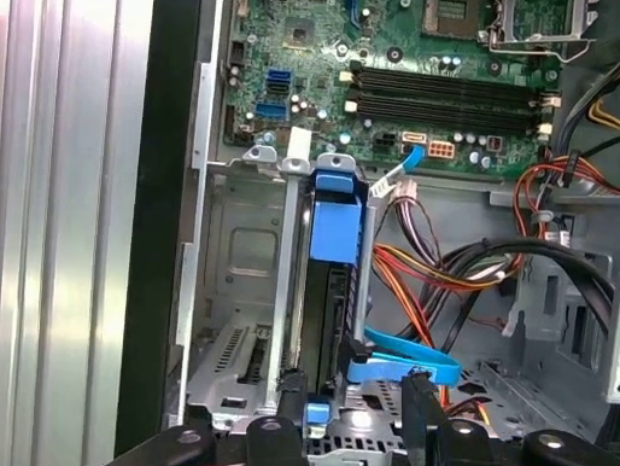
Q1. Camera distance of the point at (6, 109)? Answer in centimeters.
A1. about 36 cm

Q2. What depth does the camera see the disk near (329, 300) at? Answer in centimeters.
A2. about 22 cm

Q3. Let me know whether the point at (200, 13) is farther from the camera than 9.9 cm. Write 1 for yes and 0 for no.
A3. 1

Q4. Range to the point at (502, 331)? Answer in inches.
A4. about 15 in

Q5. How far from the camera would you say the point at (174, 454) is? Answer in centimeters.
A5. about 10 cm

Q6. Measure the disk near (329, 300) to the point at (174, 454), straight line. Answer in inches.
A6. about 5 in

